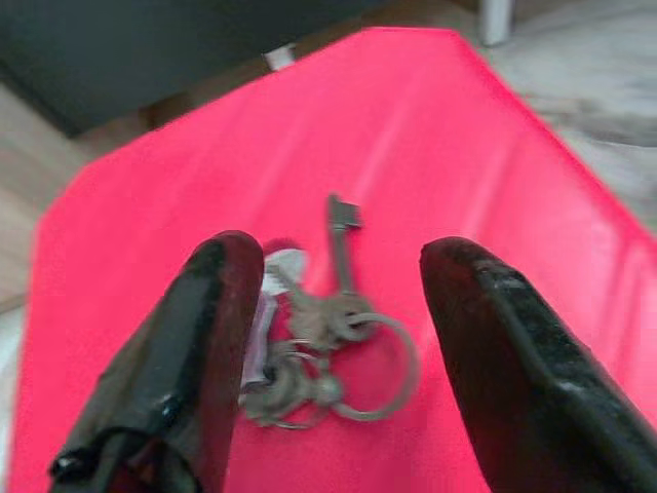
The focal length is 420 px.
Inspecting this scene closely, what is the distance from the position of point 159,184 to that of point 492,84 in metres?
0.172

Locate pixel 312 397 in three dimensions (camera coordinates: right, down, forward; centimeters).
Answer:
(-0.4, 5.1, 13.3)

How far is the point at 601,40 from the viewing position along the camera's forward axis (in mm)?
759

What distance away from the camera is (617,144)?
2.056ft

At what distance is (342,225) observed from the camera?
6.62 inches

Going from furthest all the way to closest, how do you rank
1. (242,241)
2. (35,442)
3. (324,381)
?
(35,442)
(324,381)
(242,241)

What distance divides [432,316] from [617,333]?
7.0 cm

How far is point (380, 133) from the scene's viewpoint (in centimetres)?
19.6

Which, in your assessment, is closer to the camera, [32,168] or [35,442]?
[35,442]

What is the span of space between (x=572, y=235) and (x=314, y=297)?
0.304 ft

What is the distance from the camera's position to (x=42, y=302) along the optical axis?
20.0 cm

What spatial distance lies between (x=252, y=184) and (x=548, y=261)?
0.435 feet

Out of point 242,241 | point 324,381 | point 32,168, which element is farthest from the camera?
point 32,168

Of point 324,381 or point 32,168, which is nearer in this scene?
point 324,381

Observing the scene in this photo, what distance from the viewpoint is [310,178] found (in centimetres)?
19.4

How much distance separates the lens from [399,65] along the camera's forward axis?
0.703ft

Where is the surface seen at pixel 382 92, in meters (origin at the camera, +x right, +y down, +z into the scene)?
(0.028, -0.073, 0.209)

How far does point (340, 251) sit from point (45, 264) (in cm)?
15.8

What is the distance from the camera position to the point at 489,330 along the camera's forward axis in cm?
6.7

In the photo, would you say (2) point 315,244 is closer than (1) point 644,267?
No

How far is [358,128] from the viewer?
0.201 m

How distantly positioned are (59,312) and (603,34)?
94.4 centimetres

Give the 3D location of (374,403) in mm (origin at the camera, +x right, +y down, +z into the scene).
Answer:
(15, 50, 128)
